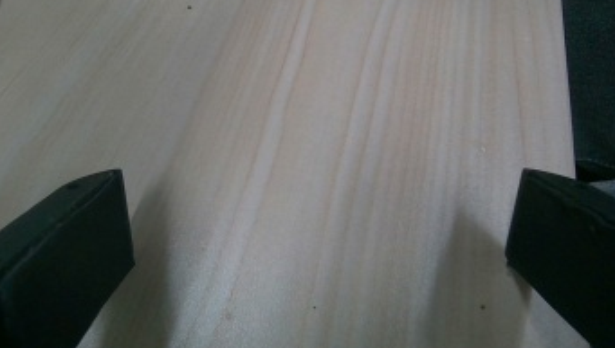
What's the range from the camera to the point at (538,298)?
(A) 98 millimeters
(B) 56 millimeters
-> A
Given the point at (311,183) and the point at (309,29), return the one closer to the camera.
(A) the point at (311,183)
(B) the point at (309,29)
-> A
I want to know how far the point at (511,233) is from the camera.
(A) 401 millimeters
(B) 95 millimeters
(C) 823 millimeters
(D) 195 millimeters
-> B
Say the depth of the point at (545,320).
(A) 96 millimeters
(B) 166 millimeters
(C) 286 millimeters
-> A
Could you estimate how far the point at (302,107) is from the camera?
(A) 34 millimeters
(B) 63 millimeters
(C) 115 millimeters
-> C
